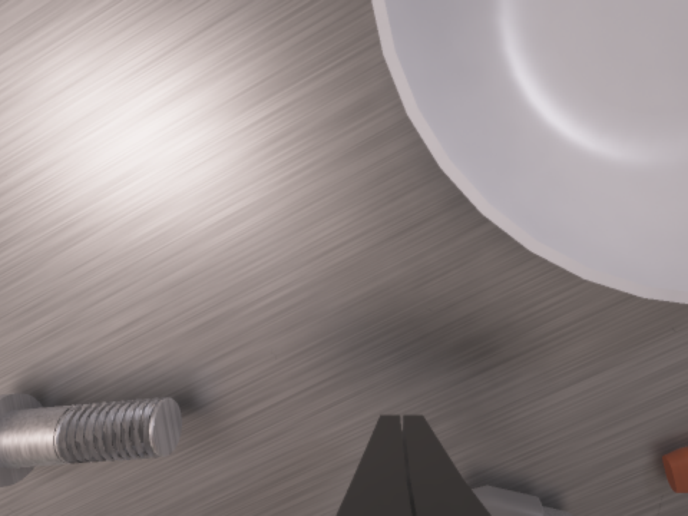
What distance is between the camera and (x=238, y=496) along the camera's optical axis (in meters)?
0.184

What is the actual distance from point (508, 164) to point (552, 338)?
0.214 feet

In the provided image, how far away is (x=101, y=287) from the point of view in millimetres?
181

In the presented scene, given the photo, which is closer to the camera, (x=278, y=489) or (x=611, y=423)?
(x=611, y=423)

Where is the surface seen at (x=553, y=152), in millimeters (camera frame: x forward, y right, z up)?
(142, 65, 33)

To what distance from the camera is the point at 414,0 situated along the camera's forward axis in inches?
5.02

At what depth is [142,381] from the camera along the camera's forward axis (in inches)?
7.23

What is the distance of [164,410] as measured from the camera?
165 mm

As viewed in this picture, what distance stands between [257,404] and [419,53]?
5.20 inches

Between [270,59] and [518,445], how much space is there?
16.0 centimetres

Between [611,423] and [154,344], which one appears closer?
[611,423]

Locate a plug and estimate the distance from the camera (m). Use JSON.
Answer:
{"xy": [513, 503], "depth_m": 0.159}

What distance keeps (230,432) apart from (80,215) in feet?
0.315

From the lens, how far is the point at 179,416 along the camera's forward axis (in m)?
0.175

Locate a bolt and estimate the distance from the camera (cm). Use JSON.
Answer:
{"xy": [43, 437], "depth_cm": 16.4}

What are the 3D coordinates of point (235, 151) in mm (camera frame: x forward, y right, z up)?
(167, -37, 37)

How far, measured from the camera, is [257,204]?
168mm

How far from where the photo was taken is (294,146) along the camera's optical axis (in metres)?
0.164
